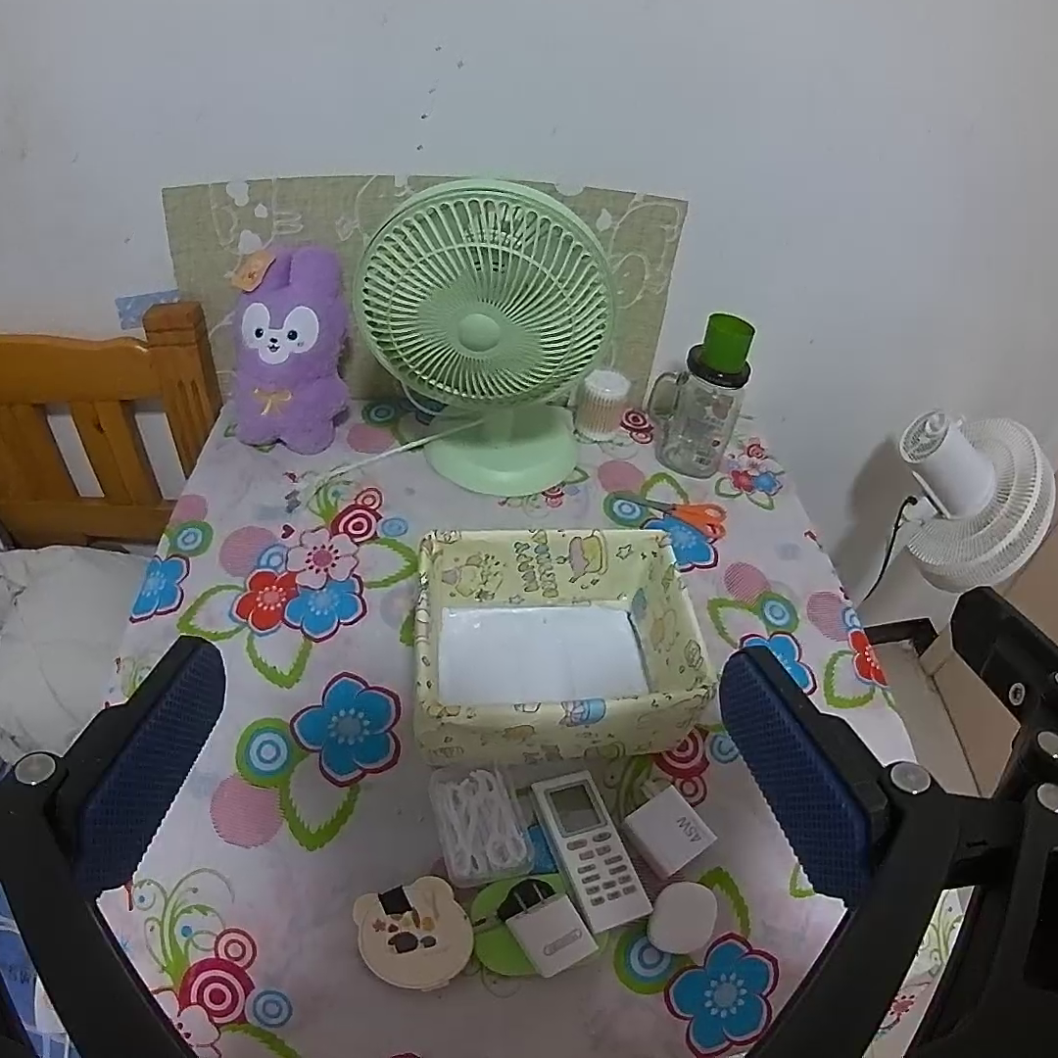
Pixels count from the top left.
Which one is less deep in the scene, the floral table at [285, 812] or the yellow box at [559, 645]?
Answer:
The floral table is closer to the camera.
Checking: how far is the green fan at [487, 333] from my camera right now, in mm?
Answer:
That's 465mm.
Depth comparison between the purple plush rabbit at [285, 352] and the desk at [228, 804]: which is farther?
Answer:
It would be the purple plush rabbit.
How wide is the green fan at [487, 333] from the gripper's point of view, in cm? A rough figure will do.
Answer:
21cm wide.
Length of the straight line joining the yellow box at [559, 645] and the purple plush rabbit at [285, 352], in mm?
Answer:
404mm
